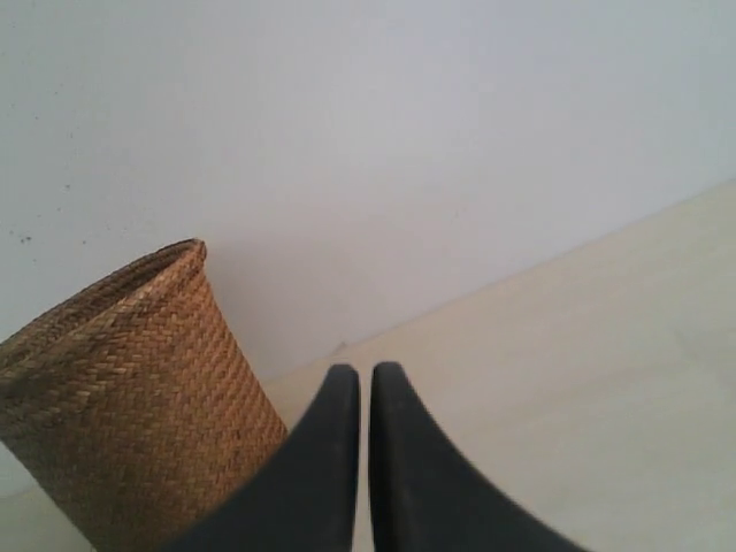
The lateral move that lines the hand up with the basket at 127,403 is 194mm left.
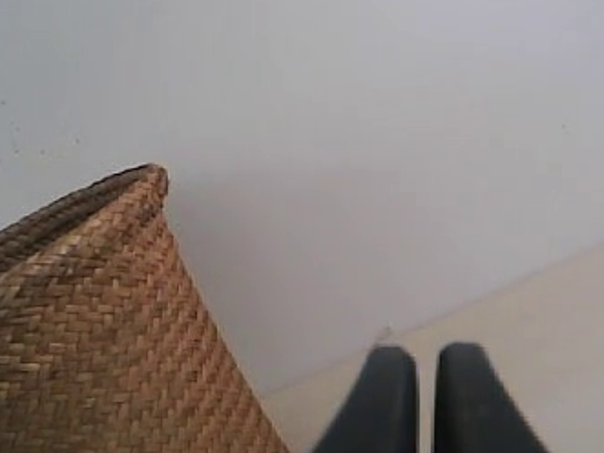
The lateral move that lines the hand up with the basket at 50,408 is 194mm left.
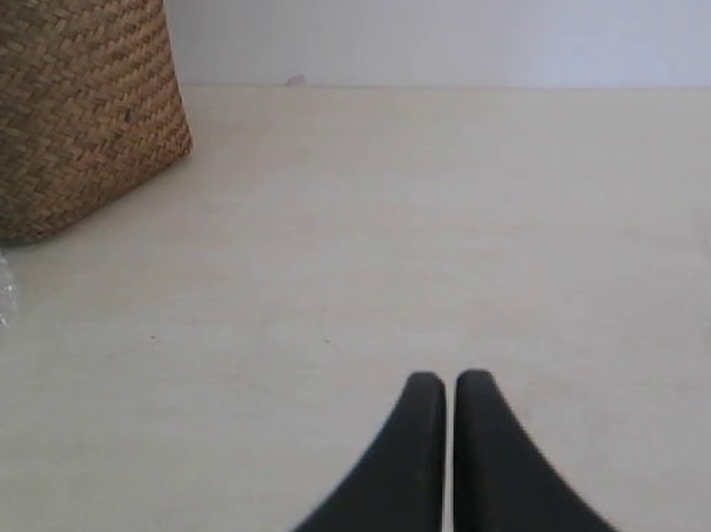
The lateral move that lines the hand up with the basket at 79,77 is 230mm left.
